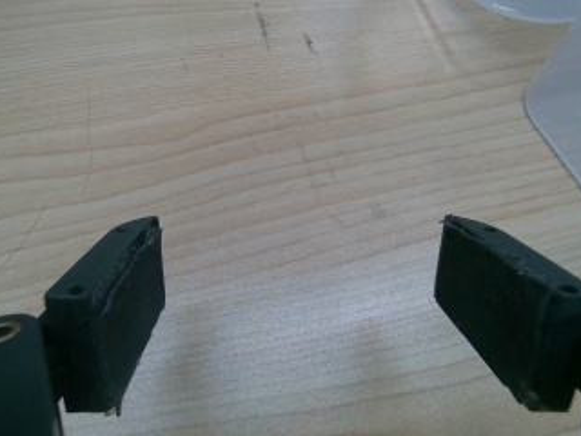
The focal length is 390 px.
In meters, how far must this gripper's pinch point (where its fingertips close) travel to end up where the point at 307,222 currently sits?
0.041

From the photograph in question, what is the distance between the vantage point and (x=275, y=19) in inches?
8.64

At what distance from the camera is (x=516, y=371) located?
78 mm

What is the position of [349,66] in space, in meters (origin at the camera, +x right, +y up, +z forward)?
(0.030, 0.077, 0.203)

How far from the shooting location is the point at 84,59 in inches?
7.54

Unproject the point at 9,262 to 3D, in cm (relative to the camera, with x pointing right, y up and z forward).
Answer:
(-10.2, -1.6, 13.4)

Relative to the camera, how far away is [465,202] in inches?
6.47

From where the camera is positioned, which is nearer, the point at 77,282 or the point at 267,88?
the point at 77,282

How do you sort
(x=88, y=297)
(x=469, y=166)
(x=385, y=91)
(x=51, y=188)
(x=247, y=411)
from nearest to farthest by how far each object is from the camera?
(x=88, y=297) → (x=247, y=411) → (x=51, y=188) → (x=469, y=166) → (x=385, y=91)

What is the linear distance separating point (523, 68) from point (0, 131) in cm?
25.7

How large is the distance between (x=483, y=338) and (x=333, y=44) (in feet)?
0.565

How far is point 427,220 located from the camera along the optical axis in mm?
158

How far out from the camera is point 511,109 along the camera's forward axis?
19.5 centimetres

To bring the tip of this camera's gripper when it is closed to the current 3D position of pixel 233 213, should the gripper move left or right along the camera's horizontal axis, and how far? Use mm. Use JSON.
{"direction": "left", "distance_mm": 24}

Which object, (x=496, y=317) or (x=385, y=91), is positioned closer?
(x=496, y=317)

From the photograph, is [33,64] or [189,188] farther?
[33,64]

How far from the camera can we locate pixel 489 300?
3.33 inches

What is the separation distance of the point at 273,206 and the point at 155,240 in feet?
0.233

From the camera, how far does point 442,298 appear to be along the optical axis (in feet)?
0.336

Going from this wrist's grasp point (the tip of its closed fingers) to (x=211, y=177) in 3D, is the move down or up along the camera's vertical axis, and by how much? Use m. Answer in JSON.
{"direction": "up", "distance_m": 0.023}

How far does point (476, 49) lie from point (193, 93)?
15.2cm

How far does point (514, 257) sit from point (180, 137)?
0.446ft

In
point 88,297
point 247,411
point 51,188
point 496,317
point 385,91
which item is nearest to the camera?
point 88,297

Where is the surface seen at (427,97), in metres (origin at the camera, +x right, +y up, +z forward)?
(0.066, 0.058, 0.195)

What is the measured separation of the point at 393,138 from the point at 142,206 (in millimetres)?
112

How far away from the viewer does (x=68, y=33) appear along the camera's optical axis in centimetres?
20.1

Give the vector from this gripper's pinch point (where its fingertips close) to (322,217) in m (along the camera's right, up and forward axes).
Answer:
(0.011, 0.007, 0.042)
